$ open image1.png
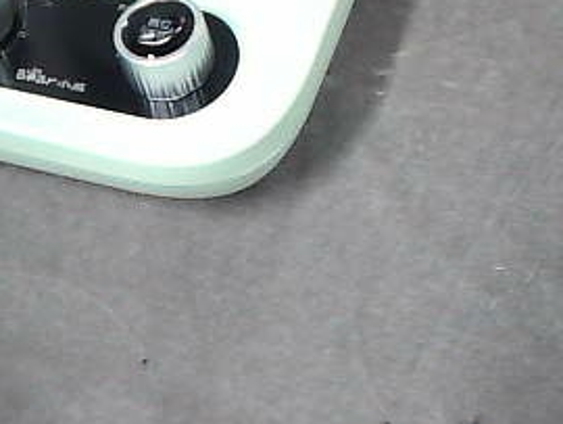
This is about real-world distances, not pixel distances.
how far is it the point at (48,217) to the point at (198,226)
6.4 cm
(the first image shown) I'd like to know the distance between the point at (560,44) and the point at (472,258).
10.3 cm
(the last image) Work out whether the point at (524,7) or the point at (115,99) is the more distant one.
The point at (524,7)
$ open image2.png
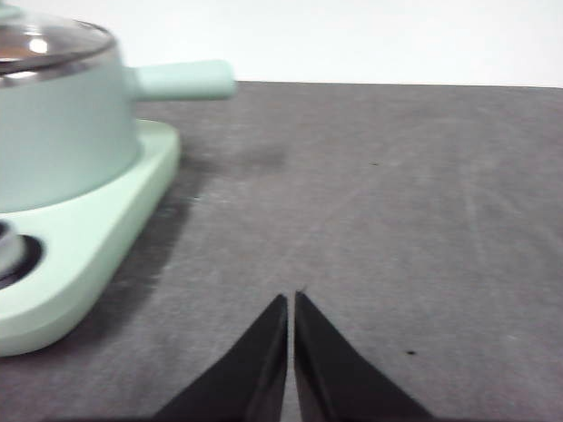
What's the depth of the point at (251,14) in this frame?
64.7 cm
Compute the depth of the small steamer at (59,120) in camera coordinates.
26.0 cm
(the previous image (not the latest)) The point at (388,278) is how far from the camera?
35.5 cm
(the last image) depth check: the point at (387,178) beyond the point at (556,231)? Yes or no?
Yes
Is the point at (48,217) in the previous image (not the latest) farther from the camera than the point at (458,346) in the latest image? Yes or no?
Yes
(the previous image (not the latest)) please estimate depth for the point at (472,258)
35.7 cm
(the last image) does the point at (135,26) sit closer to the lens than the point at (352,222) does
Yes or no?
No
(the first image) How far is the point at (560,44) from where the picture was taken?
40.1 cm
